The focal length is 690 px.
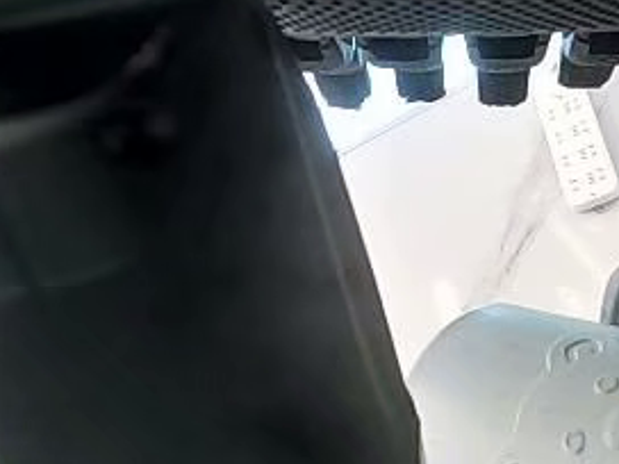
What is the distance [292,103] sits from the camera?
64 millimetres

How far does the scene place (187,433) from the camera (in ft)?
0.195

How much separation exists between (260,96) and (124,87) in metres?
0.011

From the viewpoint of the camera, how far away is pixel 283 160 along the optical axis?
62 mm

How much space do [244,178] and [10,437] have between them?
0.085ft

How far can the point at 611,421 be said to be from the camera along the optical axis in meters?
0.125

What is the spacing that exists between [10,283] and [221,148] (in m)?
0.018

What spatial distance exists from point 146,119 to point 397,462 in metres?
0.042

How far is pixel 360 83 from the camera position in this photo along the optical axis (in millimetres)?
131

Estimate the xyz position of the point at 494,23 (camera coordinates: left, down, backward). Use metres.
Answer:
(-0.024, -0.028, -0.089)

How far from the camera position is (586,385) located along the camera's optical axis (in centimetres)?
13.3

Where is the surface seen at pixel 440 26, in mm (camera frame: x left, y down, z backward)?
(-17, -28, -91)

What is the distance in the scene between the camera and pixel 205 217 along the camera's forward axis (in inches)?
2.27

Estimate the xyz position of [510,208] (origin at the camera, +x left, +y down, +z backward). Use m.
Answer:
(-0.278, -0.033, -0.933)

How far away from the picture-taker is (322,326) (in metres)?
0.065

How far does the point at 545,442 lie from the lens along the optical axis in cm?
13.2
